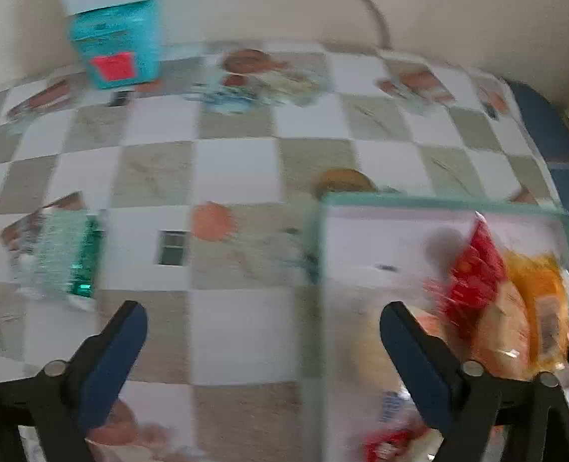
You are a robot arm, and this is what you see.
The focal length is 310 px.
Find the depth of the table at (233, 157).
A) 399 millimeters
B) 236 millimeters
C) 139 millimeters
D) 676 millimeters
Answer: B
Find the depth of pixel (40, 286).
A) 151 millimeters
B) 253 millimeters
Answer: A
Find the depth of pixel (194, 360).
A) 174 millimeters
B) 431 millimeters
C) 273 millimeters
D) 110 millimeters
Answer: A
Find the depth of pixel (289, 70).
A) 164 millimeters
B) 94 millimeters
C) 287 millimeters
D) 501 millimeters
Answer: C
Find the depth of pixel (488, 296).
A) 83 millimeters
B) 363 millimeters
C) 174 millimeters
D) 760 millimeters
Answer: C
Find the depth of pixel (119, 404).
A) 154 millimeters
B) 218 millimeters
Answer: A
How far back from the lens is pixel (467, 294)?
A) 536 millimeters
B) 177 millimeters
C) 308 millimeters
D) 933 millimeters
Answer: B
